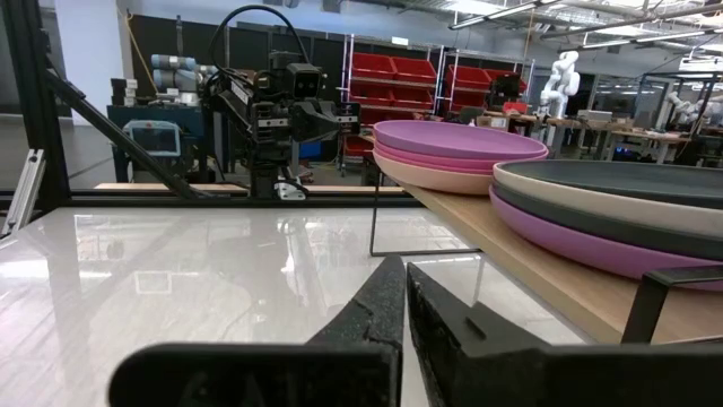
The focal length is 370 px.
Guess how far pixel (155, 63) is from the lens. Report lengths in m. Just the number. 2.408
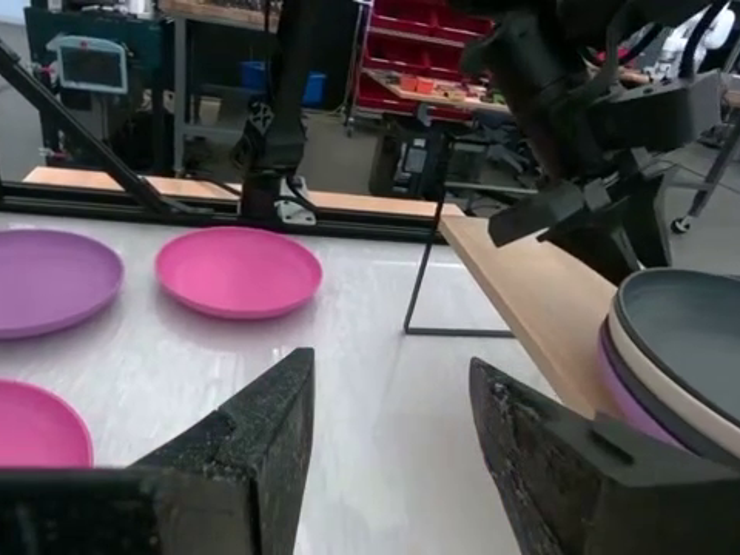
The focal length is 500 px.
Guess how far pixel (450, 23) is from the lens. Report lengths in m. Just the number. 3.579
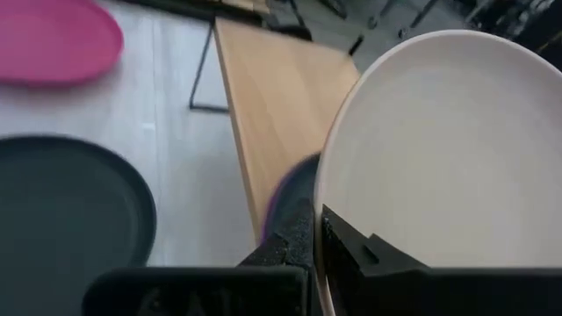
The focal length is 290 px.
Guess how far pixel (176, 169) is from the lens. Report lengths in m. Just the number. 0.346
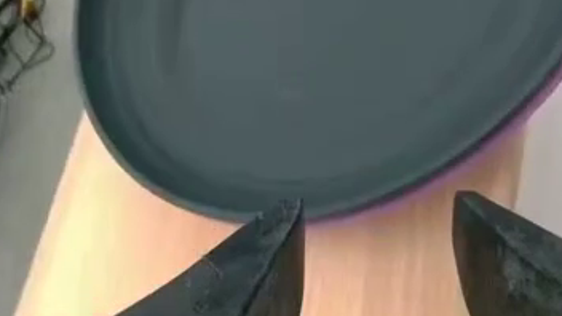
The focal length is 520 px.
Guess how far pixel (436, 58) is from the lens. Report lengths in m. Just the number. 0.168
